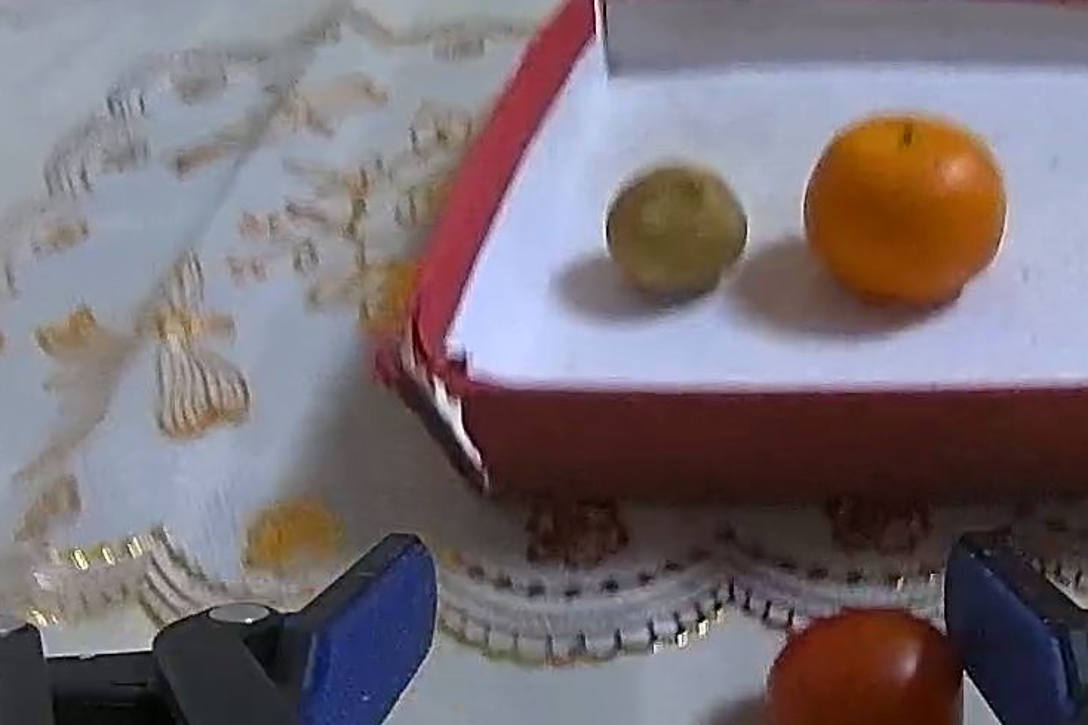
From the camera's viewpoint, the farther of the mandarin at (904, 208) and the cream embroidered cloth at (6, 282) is the cream embroidered cloth.
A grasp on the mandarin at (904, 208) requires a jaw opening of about 4.2 cm.
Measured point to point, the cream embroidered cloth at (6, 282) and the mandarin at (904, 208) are 23.3 cm apart.
